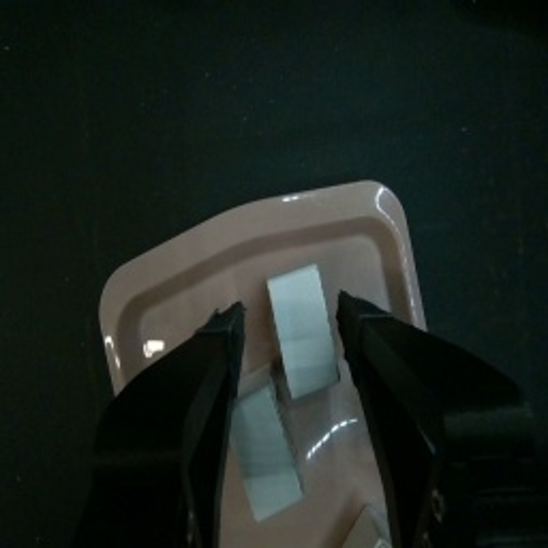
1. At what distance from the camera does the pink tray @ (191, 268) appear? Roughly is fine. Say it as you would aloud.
Seventeen centimetres.
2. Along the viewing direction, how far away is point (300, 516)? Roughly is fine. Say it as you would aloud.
Seventeen centimetres.
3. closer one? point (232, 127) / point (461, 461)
Point (461, 461).
